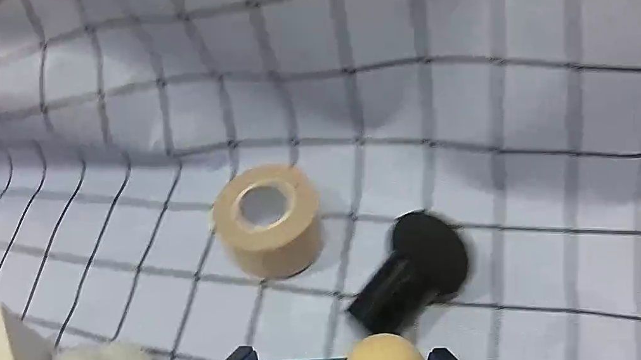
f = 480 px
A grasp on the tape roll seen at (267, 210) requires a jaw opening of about 0.047 m.
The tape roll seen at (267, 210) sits 0.220 m from the camera.
